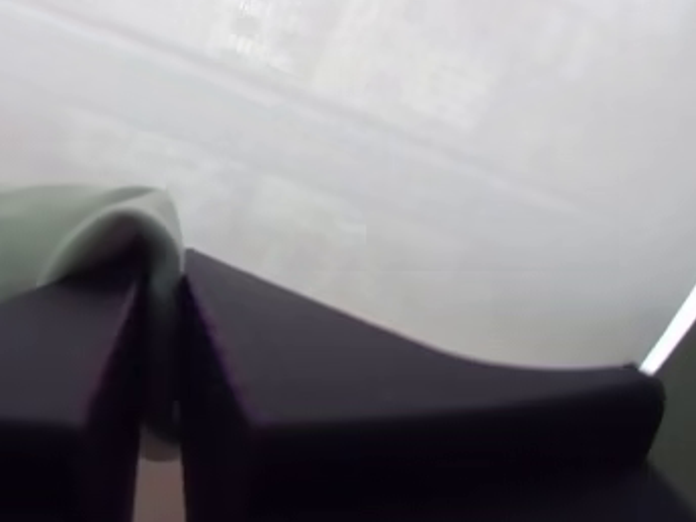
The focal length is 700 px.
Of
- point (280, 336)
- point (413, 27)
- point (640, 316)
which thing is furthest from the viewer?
point (640, 316)

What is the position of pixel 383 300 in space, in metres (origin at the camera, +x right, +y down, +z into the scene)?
(0.032, 0.035, 0.613)

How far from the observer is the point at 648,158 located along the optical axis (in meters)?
0.59

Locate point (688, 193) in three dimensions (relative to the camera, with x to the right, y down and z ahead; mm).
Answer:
(336, -44, 620)

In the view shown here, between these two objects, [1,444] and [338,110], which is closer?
[1,444]

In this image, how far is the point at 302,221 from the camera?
1.812 ft

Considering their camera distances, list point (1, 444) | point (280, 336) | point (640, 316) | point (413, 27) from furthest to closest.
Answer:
1. point (640, 316)
2. point (413, 27)
3. point (280, 336)
4. point (1, 444)

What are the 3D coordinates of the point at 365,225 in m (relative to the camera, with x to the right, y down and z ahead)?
(0.014, -0.028, 0.565)

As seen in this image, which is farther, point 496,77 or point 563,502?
point 496,77

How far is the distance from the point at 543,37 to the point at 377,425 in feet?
1.69

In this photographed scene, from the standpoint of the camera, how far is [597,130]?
0.56 meters

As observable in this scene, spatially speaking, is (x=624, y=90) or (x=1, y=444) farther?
(x=624, y=90)

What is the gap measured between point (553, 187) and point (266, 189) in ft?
0.81

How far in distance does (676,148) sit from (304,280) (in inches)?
14.09

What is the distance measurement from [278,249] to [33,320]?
19.64 inches

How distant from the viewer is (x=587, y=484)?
0.159 feet

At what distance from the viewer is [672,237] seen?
64.7 centimetres

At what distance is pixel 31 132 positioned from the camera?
47.2cm

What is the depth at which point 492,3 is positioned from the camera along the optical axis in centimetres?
47.9

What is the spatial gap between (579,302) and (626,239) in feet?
0.25

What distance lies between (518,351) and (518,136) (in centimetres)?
23.5

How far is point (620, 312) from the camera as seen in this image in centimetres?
68.6

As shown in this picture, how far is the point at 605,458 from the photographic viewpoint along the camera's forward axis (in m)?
0.05
